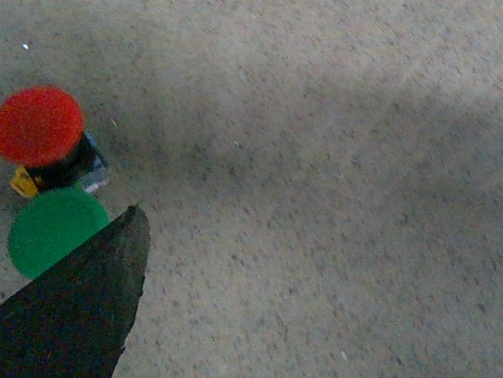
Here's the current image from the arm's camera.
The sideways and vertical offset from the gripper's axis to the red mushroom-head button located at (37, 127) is 109mm to the left and 24mm down.
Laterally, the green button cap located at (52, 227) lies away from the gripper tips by 98mm to the left.
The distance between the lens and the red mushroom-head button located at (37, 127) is 185mm.
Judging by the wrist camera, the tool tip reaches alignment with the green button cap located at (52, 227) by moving down.
